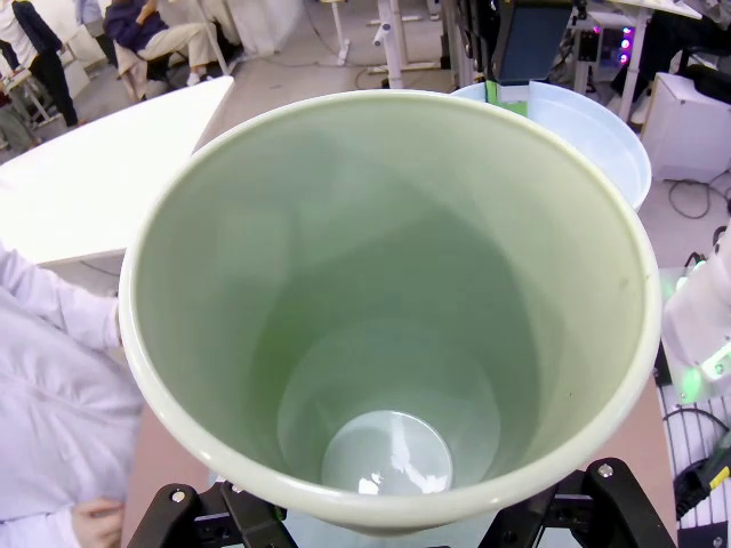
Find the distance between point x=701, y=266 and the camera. That's 45.8 centimetres.
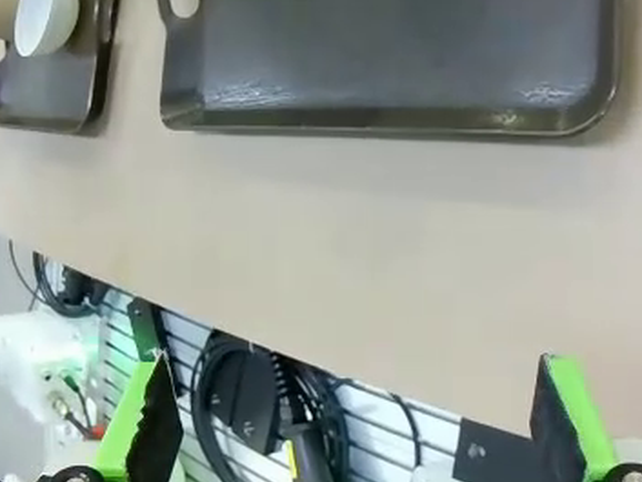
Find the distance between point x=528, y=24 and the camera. That's 36.0 centimetres.
